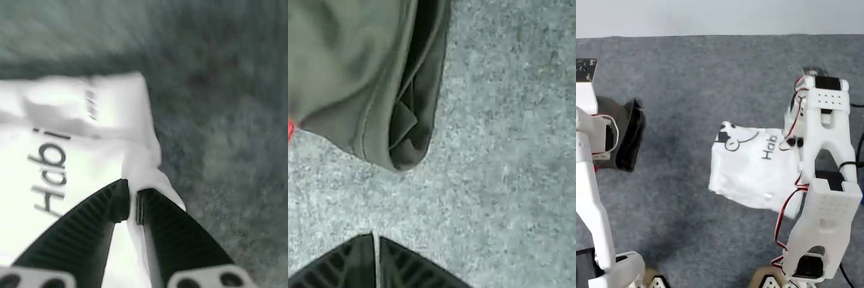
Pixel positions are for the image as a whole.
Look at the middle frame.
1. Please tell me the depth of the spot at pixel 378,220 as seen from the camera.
Maybe 25.1 cm.
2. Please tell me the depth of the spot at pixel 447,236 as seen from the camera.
Maybe 25.2 cm.
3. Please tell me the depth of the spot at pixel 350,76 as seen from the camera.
Maybe 22.6 cm.
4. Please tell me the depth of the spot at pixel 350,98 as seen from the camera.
Maybe 22.7 cm.
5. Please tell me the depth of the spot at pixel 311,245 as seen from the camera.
Maybe 25.1 cm.
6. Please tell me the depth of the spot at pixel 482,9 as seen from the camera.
Maybe 24.1 cm.
